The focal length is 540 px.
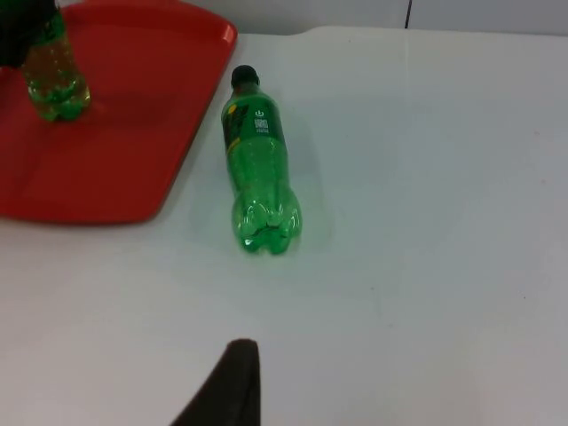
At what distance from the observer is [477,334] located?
43.3 cm

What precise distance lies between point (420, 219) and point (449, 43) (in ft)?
1.026

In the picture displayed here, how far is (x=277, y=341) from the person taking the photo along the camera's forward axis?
43.1cm

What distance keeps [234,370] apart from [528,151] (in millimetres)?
552

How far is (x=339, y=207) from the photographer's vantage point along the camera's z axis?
523 mm

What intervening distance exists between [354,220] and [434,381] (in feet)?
0.547

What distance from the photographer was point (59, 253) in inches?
19.31

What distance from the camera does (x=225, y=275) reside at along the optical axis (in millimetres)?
473

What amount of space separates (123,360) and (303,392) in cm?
14.2

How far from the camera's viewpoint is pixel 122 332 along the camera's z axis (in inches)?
17.25

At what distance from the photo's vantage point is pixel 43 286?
0.468 meters

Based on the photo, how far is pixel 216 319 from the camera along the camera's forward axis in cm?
44.4

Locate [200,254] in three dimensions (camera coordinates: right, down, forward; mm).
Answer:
(-75, 23, 488)

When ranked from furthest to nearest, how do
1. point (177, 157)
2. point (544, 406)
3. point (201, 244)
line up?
point (177, 157)
point (201, 244)
point (544, 406)

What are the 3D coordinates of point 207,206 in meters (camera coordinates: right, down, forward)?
(-0.074, -0.022, 0.526)

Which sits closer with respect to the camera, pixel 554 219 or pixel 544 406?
pixel 544 406

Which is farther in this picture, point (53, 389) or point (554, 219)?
point (554, 219)

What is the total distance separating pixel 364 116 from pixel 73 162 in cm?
31.7

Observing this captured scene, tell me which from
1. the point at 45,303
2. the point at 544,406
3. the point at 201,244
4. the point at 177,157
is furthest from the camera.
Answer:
the point at 177,157

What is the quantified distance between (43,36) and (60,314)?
0.890 ft

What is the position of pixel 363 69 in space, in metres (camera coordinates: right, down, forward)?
(0.099, -0.196, 0.669)

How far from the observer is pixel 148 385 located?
409mm

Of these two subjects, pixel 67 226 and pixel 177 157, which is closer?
pixel 67 226
